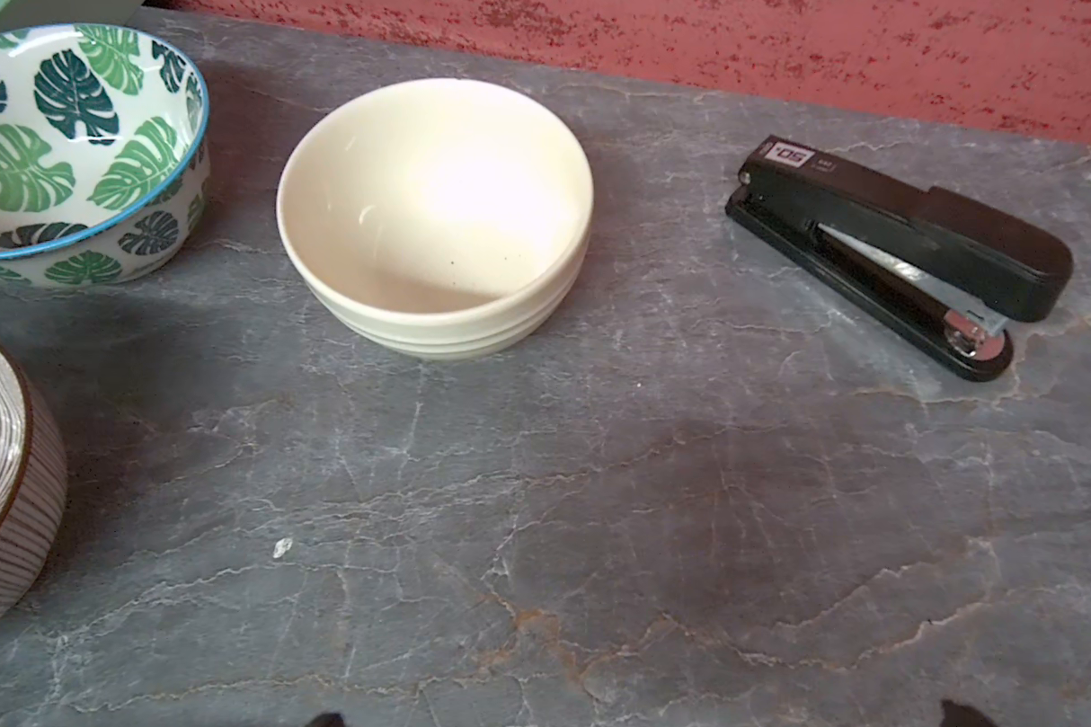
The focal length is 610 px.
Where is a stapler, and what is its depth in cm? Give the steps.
Position in the image: (948, 269)
Edge pixels: (766, 139), (1027, 321)
Span in pixels = √((1027 − 766)² + (321 − 139)²) = 318 px
True span ≈ 13.8 cm
Depth = focal length × true span ÷ span in pixels = 610 × 13.8 ÷ 318 = 26.5 cm
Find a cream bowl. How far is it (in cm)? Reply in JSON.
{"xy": [433, 201], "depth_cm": 27.2}
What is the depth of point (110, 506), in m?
0.223
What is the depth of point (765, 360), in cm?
27.9
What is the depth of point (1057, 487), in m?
0.262
